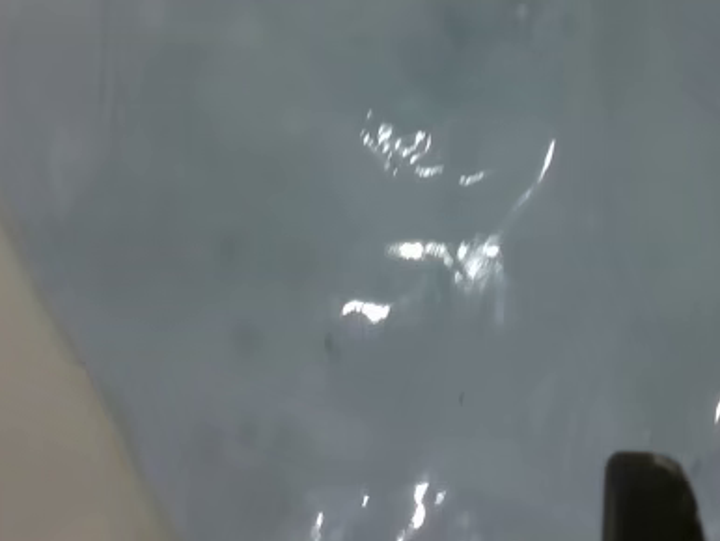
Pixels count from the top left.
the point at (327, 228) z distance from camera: 10.5 inches
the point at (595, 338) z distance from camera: 9.0 inches
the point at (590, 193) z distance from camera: 9.0 inches
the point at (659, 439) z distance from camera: 8.8 inches
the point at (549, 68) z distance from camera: 9.1 inches
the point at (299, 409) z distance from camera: 10.9 inches
